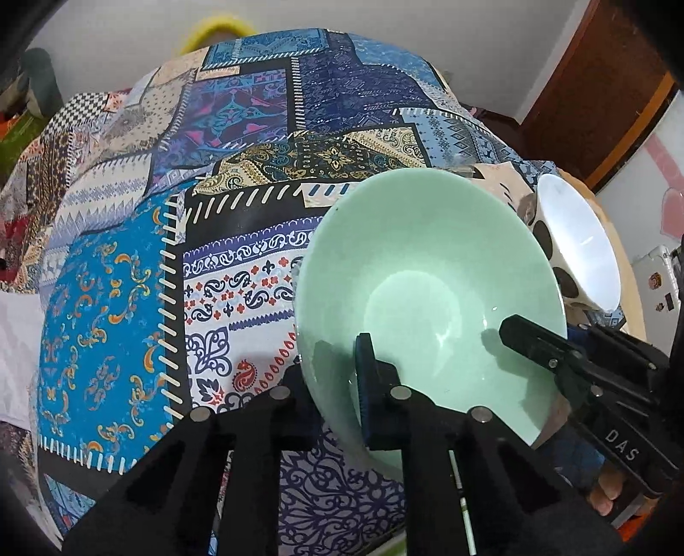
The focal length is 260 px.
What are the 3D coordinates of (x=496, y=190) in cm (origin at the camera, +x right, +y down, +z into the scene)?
(13.9, -7.8, 19.9)

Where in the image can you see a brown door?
(598, 97)

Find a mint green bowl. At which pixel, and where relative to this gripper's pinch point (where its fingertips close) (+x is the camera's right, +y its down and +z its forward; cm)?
(428, 291), offset (5.1, -2.6, 1.9)

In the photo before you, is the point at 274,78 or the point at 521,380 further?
the point at 274,78

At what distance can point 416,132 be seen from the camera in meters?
0.303

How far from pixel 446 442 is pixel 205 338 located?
0.432 feet

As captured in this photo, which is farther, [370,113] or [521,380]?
[370,113]

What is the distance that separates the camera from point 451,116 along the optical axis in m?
0.317

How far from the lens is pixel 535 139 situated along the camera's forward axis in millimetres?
1445

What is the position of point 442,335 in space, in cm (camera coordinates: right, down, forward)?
(5.8, 3.4, 14.3)

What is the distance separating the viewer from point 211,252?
0.149m

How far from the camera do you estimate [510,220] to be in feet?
0.426

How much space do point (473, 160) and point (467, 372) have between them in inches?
11.29

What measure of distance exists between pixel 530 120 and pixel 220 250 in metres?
2.367

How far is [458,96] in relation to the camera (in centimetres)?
137.7

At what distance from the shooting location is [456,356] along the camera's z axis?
14.0 cm

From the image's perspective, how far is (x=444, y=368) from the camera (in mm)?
137

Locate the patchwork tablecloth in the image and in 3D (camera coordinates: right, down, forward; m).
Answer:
(128, 279), at (-0.150, 0.002, 0.139)

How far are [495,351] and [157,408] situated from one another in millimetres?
205

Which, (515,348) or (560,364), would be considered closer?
(560,364)
